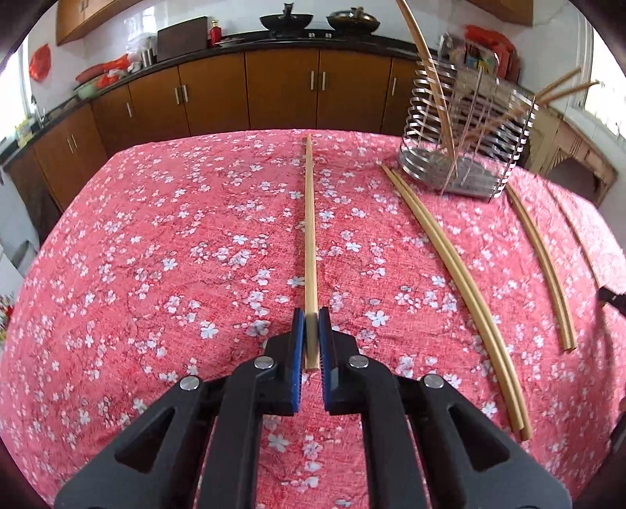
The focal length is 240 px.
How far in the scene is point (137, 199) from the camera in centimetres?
19.3

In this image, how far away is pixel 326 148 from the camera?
0.254 metres

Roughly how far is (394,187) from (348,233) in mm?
81

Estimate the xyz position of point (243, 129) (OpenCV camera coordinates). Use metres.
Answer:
(-0.381, -0.695, 1.183)

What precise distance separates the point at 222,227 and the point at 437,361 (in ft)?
0.552

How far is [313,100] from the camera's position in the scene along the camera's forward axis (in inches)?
42.26

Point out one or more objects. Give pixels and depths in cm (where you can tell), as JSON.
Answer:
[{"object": "wire utensil holder", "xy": [465, 133]}, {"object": "pale wooden chopstick", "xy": [310, 242], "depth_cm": 15.7}]

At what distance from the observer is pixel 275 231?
16.9 centimetres

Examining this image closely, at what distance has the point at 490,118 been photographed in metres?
0.159

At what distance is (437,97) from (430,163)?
67 millimetres

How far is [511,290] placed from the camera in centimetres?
14.1

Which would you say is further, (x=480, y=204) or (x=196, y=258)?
(x=480, y=204)

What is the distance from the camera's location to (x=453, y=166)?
0.623ft

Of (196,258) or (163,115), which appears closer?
(196,258)

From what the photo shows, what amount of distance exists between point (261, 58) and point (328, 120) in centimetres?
50.4

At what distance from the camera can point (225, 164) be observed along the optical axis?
0.229 metres

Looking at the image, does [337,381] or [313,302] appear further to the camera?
[313,302]

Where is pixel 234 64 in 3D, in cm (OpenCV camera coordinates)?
(-38.5, -94.4, 87.5)
